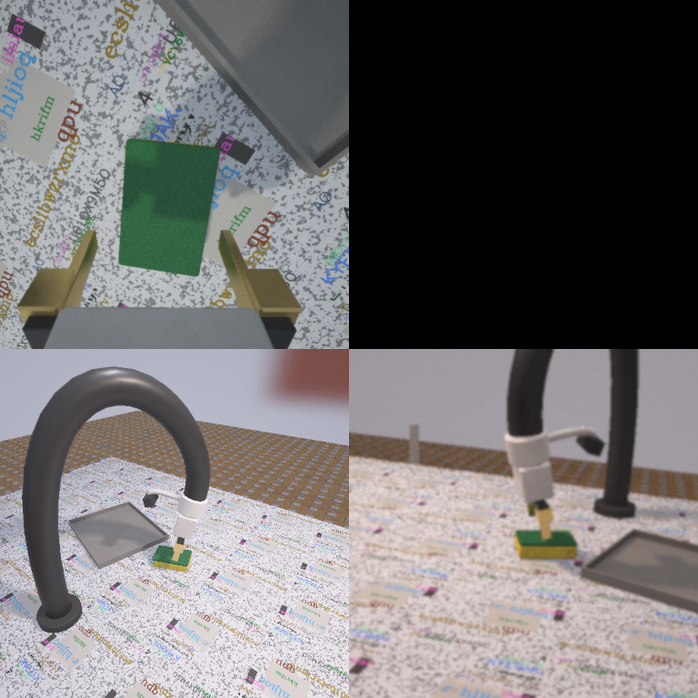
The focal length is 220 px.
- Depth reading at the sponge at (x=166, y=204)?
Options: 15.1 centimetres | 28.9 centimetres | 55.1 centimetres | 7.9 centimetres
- 15.1 centimetres
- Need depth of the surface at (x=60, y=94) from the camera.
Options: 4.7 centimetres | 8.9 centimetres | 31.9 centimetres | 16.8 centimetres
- 16.8 centimetres
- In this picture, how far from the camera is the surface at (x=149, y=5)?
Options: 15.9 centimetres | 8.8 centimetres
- 15.9 centimetres
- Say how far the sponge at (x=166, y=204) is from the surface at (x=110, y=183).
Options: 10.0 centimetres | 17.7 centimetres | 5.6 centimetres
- 5.6 centimetres
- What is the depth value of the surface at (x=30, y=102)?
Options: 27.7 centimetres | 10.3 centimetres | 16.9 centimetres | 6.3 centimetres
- 16.9 centimetres
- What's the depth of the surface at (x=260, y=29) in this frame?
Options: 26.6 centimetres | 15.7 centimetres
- 15.7 centimetres
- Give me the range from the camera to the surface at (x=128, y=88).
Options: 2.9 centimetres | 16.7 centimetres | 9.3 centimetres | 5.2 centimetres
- 16.7 centimetres
